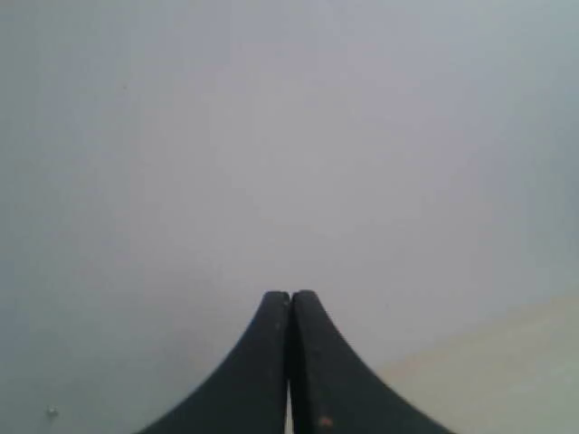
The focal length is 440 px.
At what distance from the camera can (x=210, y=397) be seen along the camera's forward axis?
7.1cm

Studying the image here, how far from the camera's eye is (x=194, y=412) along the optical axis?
0.067m

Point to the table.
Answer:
(516, 361)

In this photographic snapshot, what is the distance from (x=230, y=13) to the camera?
1.570 ft

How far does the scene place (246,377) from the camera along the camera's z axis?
77 millimetres

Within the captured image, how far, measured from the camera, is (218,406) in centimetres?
6.8

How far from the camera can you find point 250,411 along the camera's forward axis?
66mm
